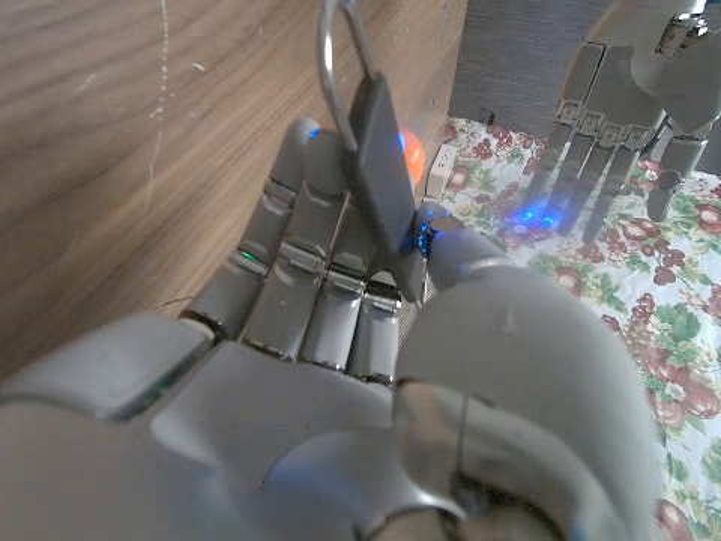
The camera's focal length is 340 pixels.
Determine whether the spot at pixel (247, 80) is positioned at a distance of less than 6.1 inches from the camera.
No
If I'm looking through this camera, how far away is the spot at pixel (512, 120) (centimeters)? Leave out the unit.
190.9
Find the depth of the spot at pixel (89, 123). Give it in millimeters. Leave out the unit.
135
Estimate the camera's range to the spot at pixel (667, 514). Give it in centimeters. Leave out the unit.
49.0
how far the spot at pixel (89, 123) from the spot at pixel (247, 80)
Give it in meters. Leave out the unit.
0.096
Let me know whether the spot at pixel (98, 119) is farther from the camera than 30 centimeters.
No
